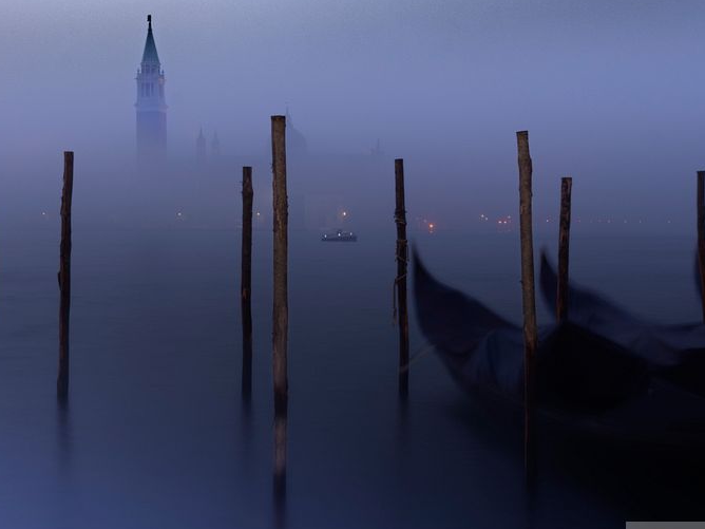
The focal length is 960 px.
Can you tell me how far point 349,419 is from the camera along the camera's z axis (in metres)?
9.59

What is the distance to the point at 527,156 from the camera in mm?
6697

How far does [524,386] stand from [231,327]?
1143 cm

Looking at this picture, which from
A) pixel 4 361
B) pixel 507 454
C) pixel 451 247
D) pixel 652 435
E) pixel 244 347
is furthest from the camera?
pixel 451 247

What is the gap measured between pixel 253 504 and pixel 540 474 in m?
2.09

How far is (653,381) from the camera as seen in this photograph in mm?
6236

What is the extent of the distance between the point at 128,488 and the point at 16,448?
1679 millimetres

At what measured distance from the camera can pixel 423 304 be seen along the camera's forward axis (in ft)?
33.2

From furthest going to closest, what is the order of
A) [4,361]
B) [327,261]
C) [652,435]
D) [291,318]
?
[327,261] → [291,318] → [4,361] → [652,435]

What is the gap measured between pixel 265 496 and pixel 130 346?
8546mm

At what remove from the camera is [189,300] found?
2373 centimetres

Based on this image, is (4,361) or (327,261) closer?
(4,361)

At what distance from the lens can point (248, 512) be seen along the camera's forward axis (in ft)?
21.4

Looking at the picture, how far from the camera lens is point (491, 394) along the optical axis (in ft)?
26.2

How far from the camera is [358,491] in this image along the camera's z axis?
7052mm

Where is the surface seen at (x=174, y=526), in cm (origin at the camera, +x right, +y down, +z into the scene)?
(-114, 169, 620)

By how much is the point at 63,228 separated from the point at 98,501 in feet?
10.8

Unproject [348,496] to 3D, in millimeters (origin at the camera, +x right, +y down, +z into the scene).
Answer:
(-26, 1665, 6870)

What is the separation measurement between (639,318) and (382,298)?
48.7ft

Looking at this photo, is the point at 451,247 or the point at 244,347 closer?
the point at 244,347

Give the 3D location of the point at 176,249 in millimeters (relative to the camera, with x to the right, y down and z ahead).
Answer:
(-11379, -953, 62477)

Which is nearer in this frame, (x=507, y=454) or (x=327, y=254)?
(x=507, y=454)

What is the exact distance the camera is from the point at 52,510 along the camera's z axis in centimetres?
654
